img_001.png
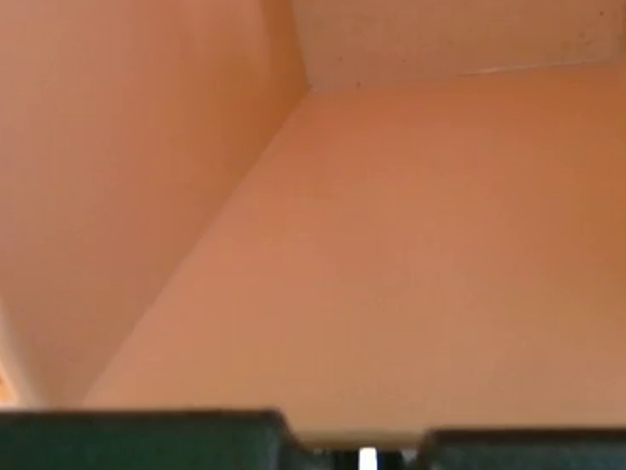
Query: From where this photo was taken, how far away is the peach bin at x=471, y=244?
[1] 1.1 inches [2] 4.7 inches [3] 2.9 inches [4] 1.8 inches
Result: [3]
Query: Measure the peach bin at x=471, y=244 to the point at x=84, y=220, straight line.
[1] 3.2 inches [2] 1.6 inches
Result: [2]
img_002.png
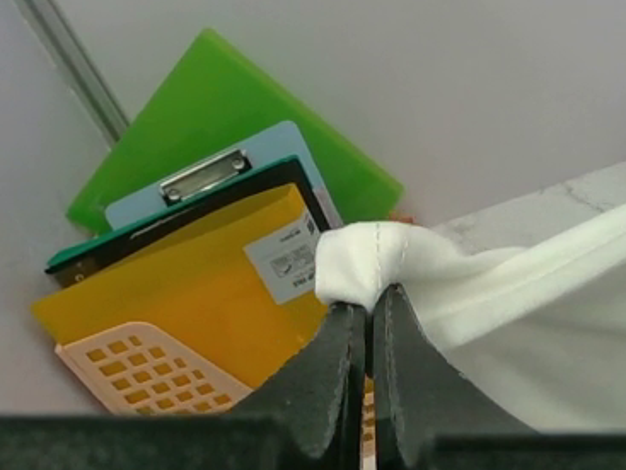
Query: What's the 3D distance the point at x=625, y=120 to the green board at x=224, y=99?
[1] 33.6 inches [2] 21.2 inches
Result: [2]
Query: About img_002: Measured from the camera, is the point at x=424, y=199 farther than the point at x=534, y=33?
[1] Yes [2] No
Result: [1]
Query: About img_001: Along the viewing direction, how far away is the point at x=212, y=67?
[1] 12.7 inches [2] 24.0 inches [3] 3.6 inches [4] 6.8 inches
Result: [3]
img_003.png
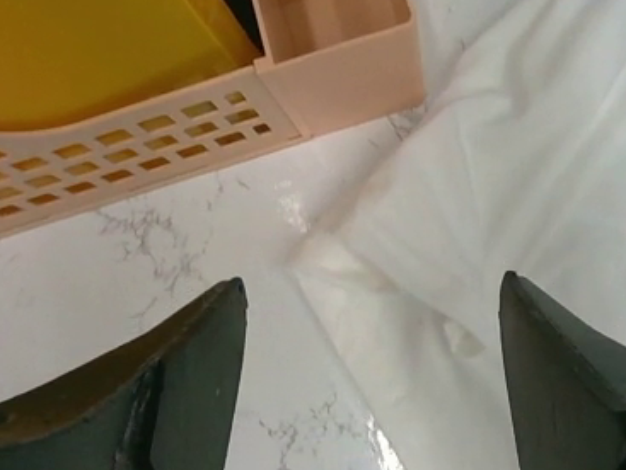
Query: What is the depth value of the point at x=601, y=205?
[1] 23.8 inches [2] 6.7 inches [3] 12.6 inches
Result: [3]
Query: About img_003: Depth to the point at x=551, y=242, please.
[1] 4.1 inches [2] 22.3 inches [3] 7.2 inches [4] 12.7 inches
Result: [4]
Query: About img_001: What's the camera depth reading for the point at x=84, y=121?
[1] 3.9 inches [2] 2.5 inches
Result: [2]
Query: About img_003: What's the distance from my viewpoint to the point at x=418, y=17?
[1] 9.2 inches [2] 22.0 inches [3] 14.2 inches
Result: [3]
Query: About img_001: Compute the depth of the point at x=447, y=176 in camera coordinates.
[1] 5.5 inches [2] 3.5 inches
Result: [2]
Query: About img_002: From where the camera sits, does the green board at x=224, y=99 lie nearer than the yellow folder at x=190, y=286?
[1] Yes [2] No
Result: [2]
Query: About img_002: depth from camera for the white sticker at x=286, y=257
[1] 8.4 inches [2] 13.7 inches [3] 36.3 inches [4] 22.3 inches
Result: [4]
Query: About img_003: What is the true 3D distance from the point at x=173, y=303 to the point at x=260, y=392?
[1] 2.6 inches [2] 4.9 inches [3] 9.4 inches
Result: [1]
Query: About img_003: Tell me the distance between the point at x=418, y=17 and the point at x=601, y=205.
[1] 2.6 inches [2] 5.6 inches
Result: [2]
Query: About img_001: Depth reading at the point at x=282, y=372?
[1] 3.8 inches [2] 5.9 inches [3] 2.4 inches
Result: [3]
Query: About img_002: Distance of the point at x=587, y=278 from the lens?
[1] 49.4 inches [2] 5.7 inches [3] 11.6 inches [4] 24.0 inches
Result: [2]
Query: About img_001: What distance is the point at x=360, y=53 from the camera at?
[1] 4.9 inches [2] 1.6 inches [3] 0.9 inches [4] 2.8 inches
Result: [1]
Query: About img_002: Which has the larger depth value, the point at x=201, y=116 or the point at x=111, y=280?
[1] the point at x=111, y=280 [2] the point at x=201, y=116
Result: [2]
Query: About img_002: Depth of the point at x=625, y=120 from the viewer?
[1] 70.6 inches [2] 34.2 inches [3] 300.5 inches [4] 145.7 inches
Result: [2]
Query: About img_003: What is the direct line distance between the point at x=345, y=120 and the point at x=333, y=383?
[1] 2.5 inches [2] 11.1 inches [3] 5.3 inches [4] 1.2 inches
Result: [3]
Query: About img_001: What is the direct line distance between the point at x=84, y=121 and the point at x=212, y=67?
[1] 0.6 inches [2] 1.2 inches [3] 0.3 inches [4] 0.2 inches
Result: [2]
